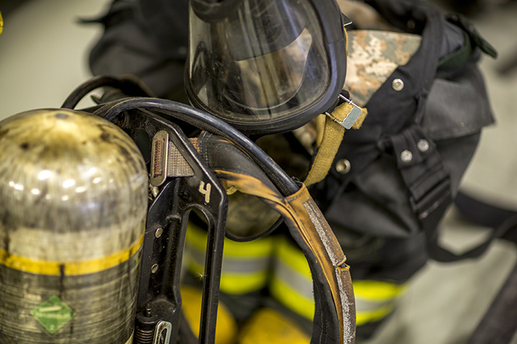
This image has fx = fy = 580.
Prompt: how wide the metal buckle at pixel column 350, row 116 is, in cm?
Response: Probably around 3.1 centimeters.

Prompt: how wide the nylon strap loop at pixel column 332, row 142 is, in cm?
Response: Probably around 2.3 centimeters.

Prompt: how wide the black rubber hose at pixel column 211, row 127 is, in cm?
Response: Probably around 1.7 centimeters.

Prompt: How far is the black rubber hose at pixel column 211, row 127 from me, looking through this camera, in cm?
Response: Roughly 64.9 centimeters.

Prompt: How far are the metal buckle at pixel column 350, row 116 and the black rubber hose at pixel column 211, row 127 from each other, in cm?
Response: Roughly 17.6 centimeters.

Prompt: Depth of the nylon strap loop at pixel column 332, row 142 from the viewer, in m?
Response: Looks like 0.732 meters.

